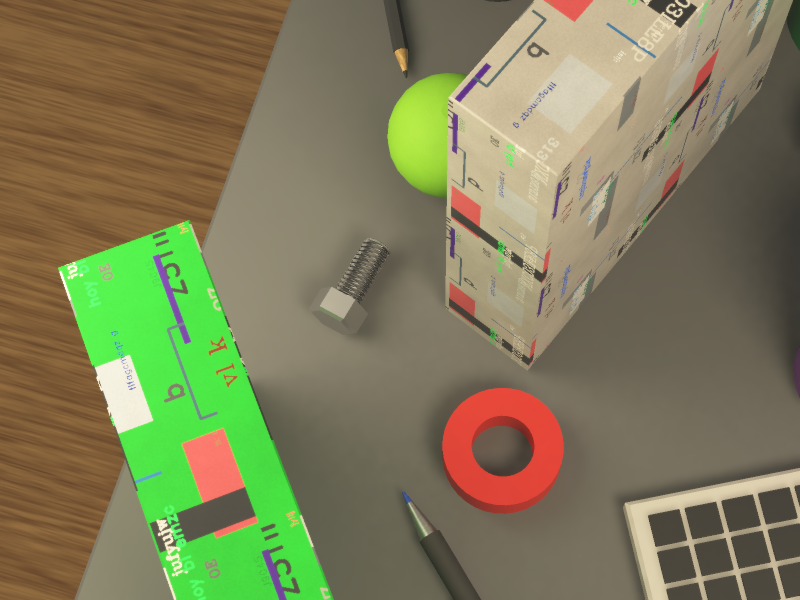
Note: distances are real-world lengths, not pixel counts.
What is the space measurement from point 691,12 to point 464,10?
0.308 m

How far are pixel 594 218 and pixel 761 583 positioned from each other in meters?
0.209

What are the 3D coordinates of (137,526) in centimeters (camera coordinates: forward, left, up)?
(96.0, 13.5, -11.6)

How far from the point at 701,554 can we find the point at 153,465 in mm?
321

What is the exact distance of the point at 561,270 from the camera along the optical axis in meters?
0.880

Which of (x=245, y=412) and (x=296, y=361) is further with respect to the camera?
(x=296, y=361)

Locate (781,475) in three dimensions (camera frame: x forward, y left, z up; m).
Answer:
(0.949, -0.193, -0.089)

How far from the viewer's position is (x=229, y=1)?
1.855 metres

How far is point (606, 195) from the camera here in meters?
0.854

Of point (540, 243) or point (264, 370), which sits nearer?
point (540, 243)

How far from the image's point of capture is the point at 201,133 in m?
1.808

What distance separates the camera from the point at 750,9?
859 mm

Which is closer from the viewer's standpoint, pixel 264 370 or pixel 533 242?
pixel 533 242

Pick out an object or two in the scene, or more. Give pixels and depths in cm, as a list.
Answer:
- box (584, 147): 74.9 cm

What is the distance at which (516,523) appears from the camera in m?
0.957

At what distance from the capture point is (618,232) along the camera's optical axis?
0.946 meters

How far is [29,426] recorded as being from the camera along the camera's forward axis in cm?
171.2

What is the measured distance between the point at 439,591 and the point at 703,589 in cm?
13.2
